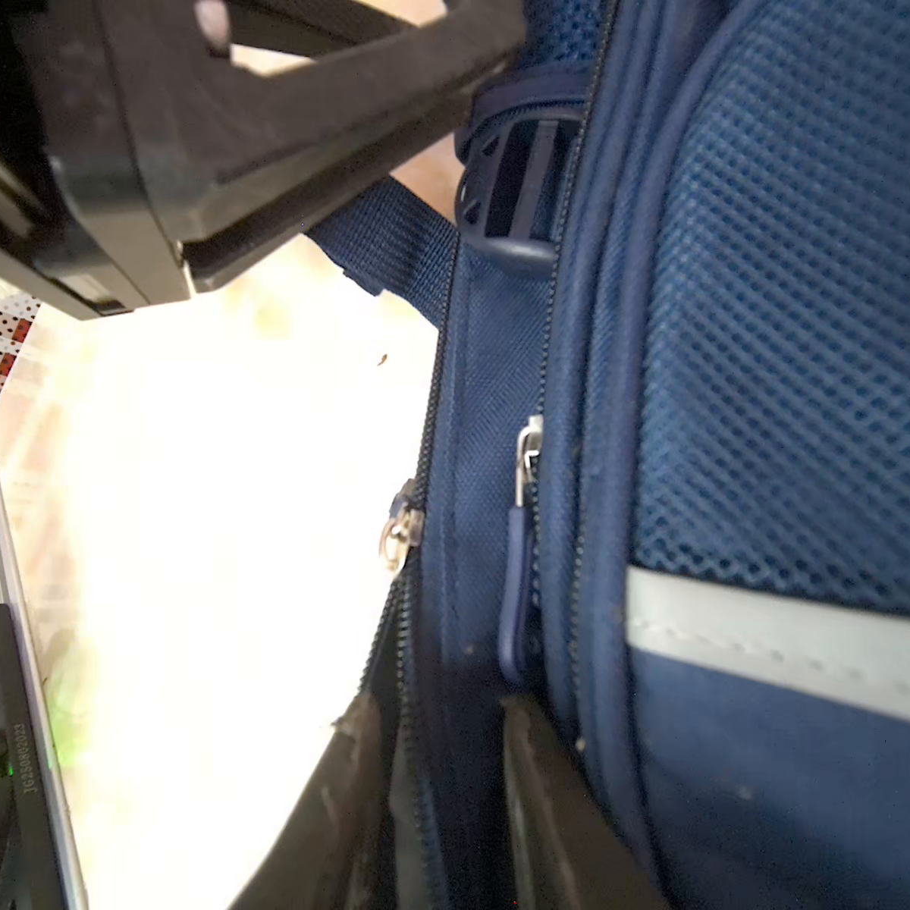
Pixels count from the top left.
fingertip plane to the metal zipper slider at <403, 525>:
0.016 m
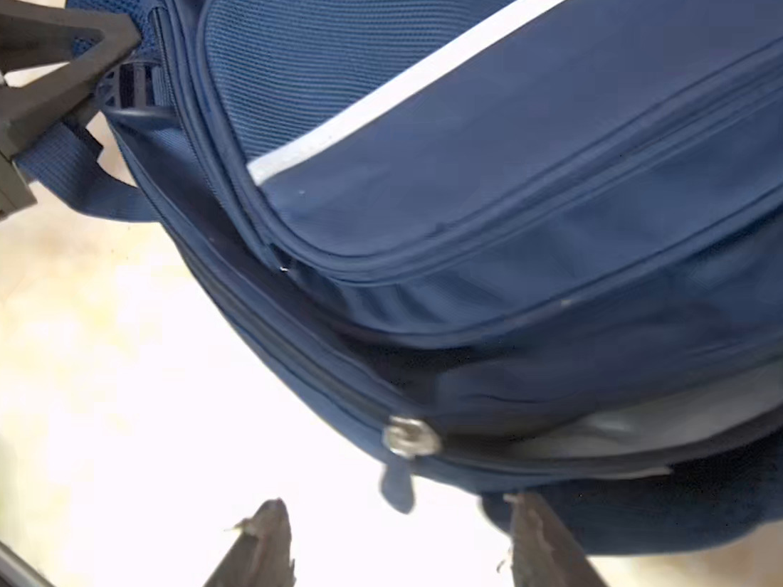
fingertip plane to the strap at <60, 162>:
0.144 m
